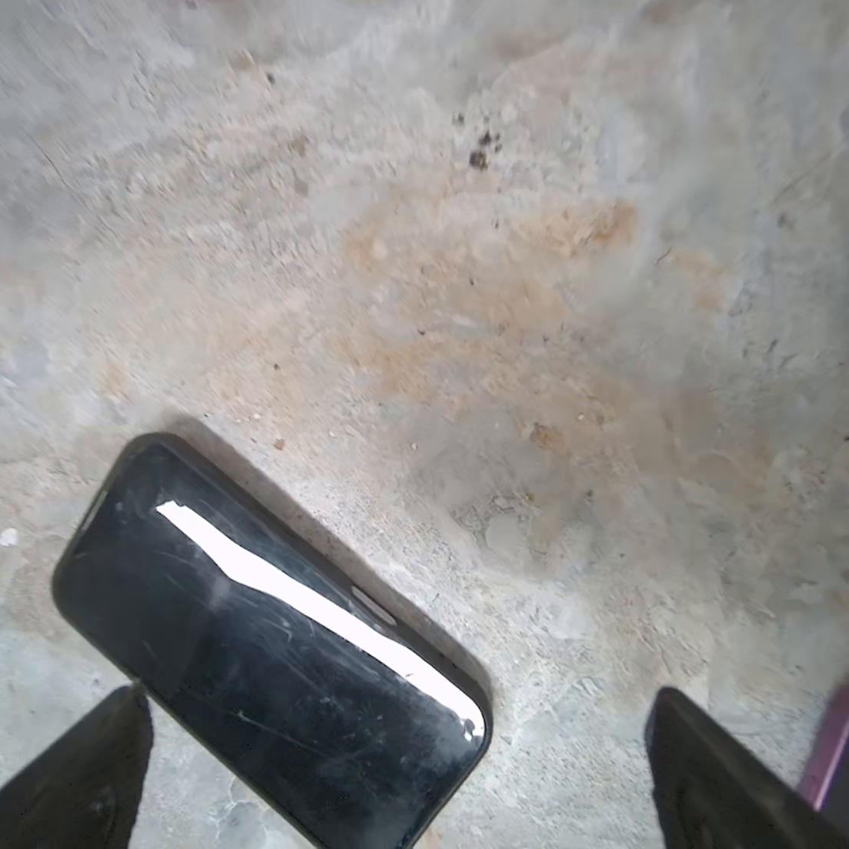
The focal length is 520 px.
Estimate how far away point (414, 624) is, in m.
0.175
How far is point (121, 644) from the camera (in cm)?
18.4
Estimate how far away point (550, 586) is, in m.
0.164
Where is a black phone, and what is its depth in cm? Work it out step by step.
Position in the image: (306, 686)
Edges: (90, 511), (444, 802)
Apparent size = √((444 - 90)² + (802 - 511)²) = 458 px
Actual size ≈ 15.0 cm
Distance = focal length × actual size / apparent size = 520 × 15.0 / 458 = 17.0 cm
